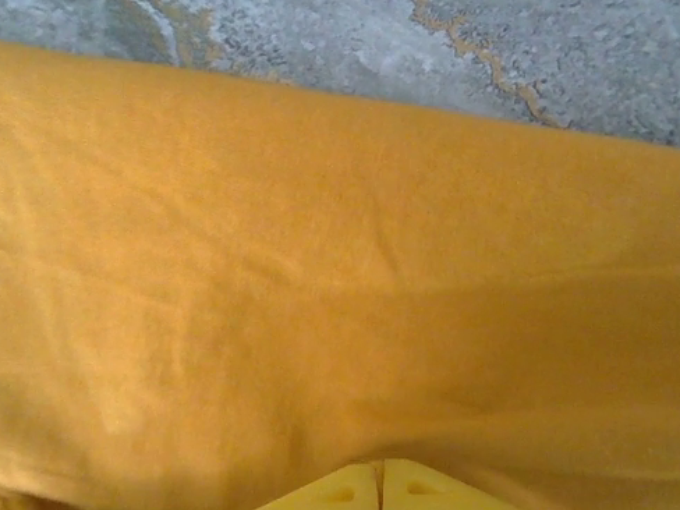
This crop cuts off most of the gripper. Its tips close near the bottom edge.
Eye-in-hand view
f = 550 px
Q1. Before grasping the cloth at pixel (215, 290), does the gripper need to go left? Write 1 for yes and 0 for no.
A1. 1

Q2. How far should the end effector advance along its axis to be level with the cloth at pixel (215, 290)?
A2. 3.3 centimetres.

Q3. Gripper-frame vertical error to the cloth at pixel (215, 290)?
A3. Up 2.2 centimetres.

